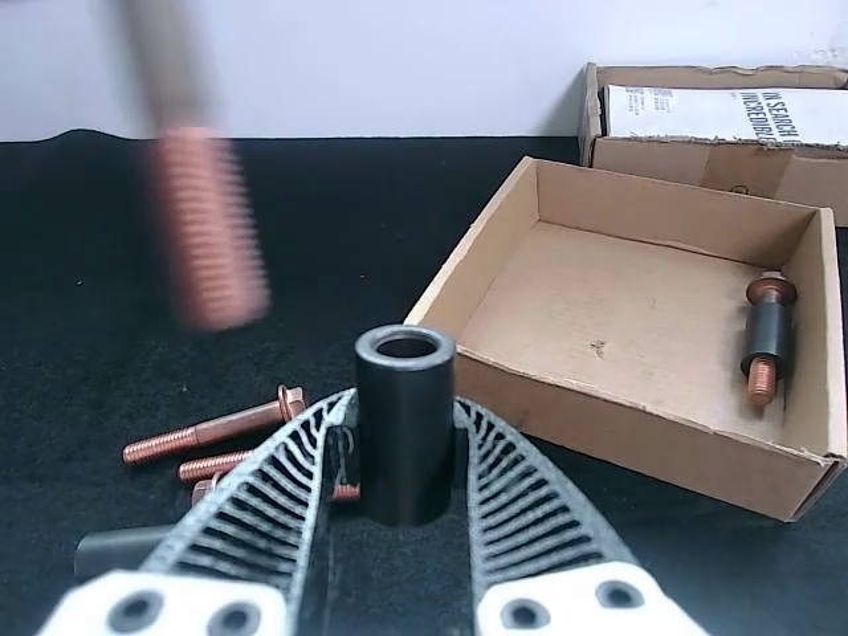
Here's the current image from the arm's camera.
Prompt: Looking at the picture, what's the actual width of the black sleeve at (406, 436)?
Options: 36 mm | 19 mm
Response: 19 mm

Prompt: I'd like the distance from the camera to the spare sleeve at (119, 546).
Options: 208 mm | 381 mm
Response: 208 mm

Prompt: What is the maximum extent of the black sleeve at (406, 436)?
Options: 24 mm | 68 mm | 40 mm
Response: 40 mm

